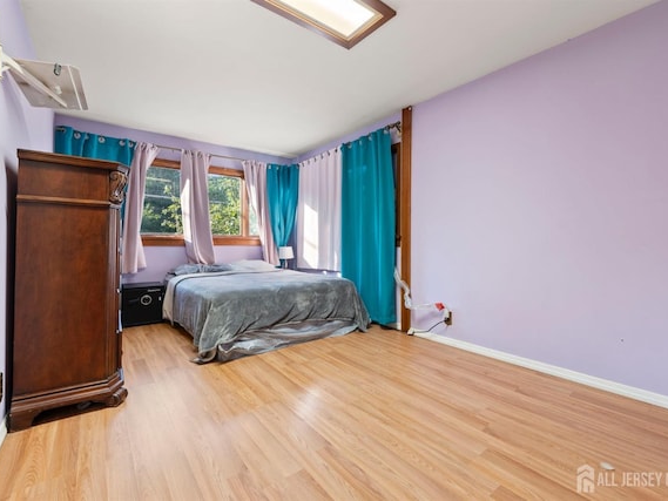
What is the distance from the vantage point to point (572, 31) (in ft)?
7.12

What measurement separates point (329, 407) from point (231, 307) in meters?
1.28

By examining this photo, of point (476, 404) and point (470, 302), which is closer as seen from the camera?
point (476, 404)

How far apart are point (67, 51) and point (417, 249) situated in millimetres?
3409

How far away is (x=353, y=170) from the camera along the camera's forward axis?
12.9ft

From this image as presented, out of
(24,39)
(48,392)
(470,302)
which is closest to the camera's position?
(48,392)

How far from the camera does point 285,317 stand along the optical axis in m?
2.98

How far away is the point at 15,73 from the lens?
1498mm

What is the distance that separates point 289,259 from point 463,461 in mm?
4104

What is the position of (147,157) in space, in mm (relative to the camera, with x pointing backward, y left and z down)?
(-3817, 2345, -1163)

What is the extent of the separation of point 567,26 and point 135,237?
448cm

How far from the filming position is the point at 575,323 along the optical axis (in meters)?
2.26

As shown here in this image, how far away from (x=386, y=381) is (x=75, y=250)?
2064 millimetres

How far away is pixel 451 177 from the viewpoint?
9.86ft

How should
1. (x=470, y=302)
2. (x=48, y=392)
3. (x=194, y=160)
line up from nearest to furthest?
(x=48, y=392) < (x=470, y=302) < (x=194, y=160)

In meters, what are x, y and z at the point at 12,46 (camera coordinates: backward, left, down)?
(-1.66, 1.77, -1.13)

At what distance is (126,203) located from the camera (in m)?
3.66

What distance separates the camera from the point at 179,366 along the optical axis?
2367 mm

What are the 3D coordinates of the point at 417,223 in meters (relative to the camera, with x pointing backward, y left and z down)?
(-3.33, -0.88, -0.29)

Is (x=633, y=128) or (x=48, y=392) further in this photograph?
(x=633, y=128)

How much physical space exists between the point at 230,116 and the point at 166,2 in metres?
1.68

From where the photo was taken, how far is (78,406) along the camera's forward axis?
1.71m

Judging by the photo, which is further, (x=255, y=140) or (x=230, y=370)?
(x=255, y=140)
